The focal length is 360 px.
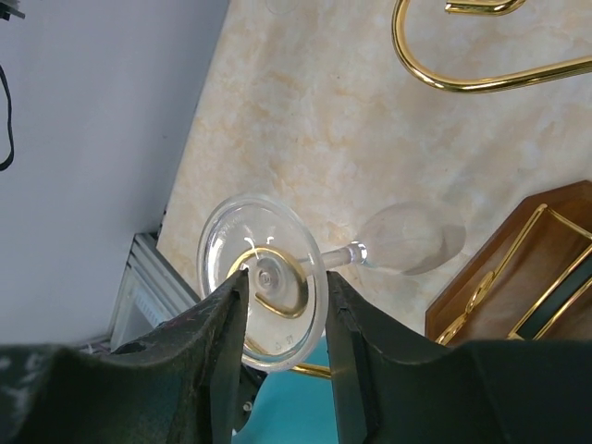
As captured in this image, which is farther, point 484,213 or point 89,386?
point 484,213

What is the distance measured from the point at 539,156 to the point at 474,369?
1.130ft

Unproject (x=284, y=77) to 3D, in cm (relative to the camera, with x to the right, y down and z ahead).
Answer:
(-1.5, -19.4, 47.4)

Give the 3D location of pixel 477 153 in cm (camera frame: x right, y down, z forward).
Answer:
(17.2, -6.8, 34.1)

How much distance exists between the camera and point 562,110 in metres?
0.299

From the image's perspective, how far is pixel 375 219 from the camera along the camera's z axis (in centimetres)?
41.0

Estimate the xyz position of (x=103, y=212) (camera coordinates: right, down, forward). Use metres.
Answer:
(-0.346, -0.023, 0.647)

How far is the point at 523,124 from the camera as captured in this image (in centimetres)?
31.7

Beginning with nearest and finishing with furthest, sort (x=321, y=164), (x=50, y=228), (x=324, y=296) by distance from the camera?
(x=324, y=296) < (x=321, y=164) < (x=50, y=228)

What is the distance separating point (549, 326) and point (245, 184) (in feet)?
1.295

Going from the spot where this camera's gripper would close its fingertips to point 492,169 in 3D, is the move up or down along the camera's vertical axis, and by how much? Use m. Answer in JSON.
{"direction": "up", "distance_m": 0.072}

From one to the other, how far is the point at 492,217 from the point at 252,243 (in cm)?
27.4

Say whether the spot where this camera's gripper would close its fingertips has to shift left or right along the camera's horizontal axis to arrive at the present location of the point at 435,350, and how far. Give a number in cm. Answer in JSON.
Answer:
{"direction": "right", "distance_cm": 3.1}

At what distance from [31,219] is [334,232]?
479 millimetres

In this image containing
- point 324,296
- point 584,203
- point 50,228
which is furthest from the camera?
point 50,228

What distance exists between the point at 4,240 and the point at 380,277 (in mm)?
564

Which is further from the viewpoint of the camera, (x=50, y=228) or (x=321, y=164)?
(x=50, y=228)

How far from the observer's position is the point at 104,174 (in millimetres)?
611

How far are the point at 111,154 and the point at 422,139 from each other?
494 mm

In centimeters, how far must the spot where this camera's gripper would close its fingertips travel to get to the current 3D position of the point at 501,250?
25.4

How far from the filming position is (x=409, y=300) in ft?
1.284

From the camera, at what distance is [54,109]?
1.652ft

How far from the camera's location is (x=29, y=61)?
1.494 feet

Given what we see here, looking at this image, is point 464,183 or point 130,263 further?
point 130,263

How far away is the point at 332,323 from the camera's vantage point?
0.115m

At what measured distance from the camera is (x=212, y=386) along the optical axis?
0.077 metres

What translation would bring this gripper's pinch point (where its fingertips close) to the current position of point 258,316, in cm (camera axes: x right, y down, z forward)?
(-1.2, 1.9, 0.5)
